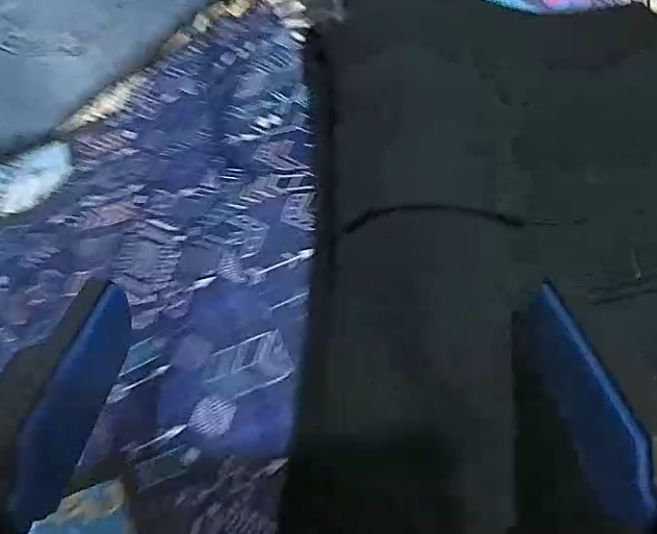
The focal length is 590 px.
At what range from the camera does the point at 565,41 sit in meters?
0.21

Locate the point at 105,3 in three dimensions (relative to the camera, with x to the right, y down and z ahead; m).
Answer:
(-0.129, -0.145, 0.296)

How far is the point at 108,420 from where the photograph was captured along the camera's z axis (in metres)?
0.18

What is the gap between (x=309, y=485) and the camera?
0.15 m

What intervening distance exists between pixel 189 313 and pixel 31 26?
0.748 ft

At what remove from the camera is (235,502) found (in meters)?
0.16

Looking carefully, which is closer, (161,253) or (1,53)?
(161,253)

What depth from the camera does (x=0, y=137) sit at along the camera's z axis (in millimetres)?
272

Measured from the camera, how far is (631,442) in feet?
0.23

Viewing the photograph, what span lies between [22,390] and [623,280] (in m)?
0.17

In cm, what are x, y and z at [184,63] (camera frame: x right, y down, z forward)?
(-6.7, -9.3, 25.6)

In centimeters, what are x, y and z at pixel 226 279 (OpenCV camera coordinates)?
(-3.2, 0.4, 18.5)

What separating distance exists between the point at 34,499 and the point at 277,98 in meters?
0.18

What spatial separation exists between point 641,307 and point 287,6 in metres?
0.19

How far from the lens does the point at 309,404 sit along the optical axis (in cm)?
15.8

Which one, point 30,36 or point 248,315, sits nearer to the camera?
point 248,315

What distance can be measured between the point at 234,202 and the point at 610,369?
0.464ft

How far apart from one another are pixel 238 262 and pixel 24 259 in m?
0.11

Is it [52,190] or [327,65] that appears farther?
[52,190]

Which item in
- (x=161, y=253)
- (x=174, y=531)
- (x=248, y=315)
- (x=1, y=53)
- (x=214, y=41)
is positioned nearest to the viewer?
(x=174, y=531)

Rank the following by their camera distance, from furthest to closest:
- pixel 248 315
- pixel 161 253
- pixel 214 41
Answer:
pixel 214 41
pixel 161 253
pixel 248 315

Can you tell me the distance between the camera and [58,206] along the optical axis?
0.24m

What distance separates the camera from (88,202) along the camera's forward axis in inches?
9.12
